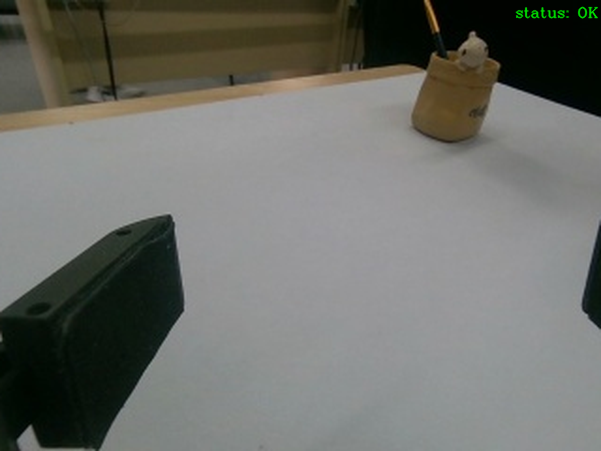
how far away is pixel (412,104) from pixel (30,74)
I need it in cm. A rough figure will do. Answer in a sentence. A straight line from pixel (30,74) to pixel (412,104) would be 266 centimeters long.
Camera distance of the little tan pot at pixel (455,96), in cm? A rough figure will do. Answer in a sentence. The little tan pot at pixel (455,96) has a depth from the camera of 40 centimeters.
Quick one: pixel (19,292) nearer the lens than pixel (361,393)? Nope.
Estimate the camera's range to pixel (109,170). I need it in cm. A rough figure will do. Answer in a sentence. The distance from the camera to pixel (109,170) comes out to 33 centimeters.
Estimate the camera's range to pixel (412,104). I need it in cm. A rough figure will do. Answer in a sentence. The camera is separated from pixel (412,104) by 51 centimeters.
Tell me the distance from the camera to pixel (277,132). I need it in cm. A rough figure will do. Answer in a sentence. Pixel (277,132) lies at roughly 41 centimeters from the camera.
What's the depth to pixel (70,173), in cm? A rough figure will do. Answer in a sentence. The estimated depth of pixel (70,173) from the camera is 32 centimeters.
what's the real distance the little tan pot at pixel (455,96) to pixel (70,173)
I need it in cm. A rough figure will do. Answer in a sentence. The distance from the little tan pot at pixel (455,96) to pixel (70,173) is 35 centimeters.
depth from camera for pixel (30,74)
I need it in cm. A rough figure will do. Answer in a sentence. Measured from the camera, pixel (30,74) is 246 centimeters away.
